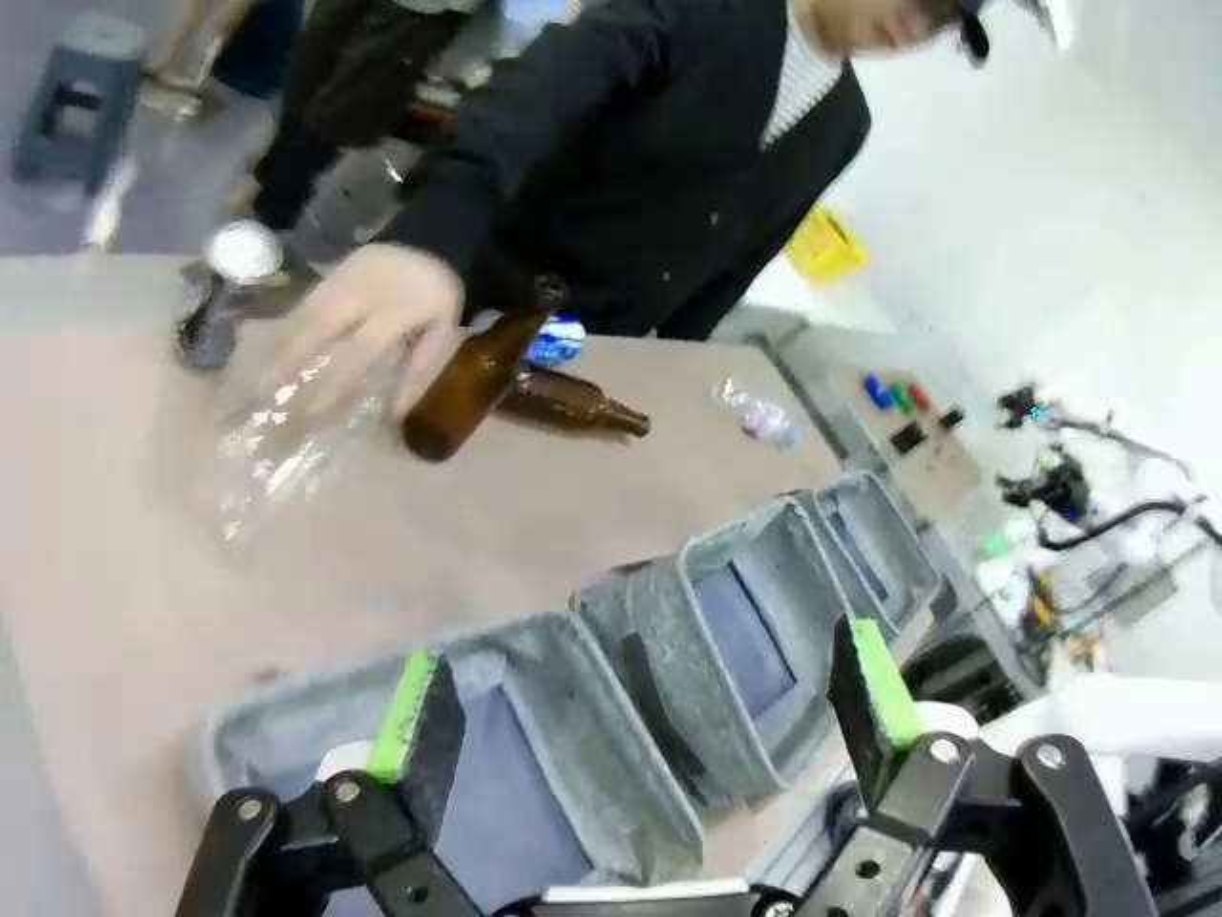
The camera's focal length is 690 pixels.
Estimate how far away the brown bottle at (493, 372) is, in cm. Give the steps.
Physical size ≈ 4.9 cm
Opposite edges: (461, 347), (511, 386)
Size in pixels = √((511 − 461)² + (386 − 347)²) = 63 px
Distance from the camera = focal length × physical size ÷ size in pixels = 690 × 4.9 ÷ 63 = 53.7 cm
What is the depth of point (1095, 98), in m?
2.410
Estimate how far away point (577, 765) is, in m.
0.481
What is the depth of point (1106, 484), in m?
0.937
